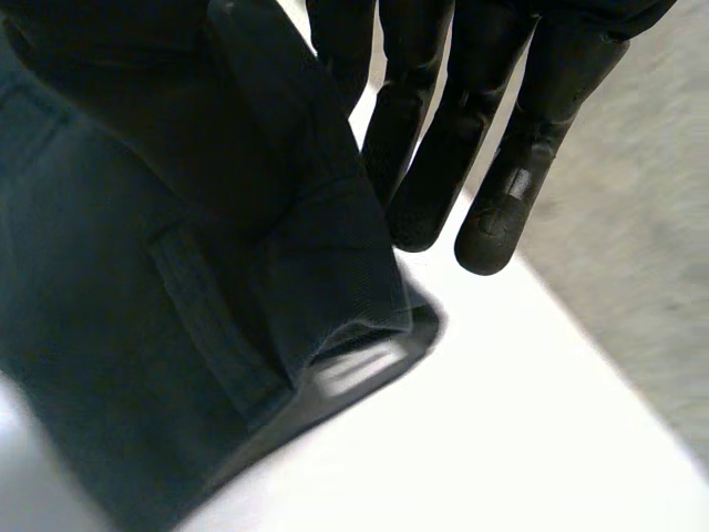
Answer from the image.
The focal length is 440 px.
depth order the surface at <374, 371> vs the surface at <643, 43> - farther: the surface at <643, 43>
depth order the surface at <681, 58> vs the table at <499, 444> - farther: the surface at <681, 58>
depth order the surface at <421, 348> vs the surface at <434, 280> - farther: the surface at <434, 280>
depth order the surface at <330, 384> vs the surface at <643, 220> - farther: the surface at <643, 220>
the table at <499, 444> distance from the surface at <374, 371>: 12.4 cm
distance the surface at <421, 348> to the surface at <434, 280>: 10.1 cm
